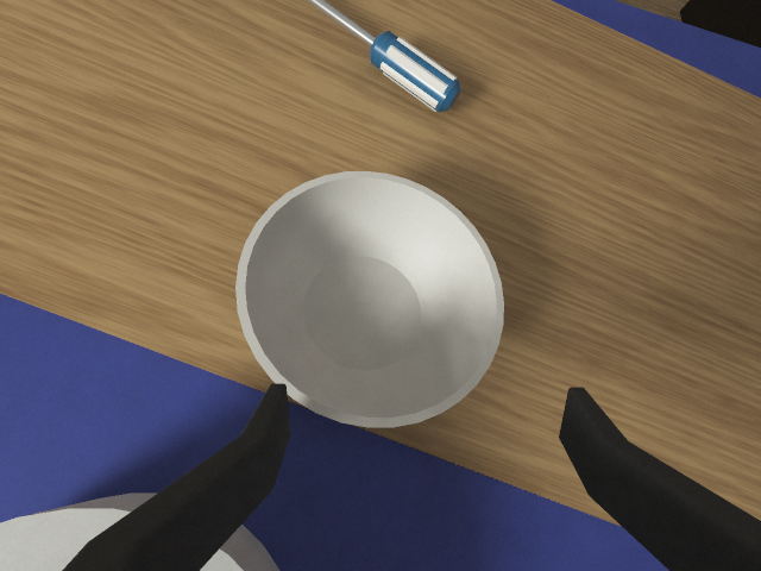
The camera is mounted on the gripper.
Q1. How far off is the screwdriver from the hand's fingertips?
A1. ~17.6 cm

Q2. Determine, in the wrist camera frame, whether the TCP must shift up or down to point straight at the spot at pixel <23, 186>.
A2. up

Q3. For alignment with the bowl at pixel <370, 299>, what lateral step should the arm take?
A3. left 1.8 cm

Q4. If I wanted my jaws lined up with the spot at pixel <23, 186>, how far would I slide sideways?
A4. left 15.4 cm

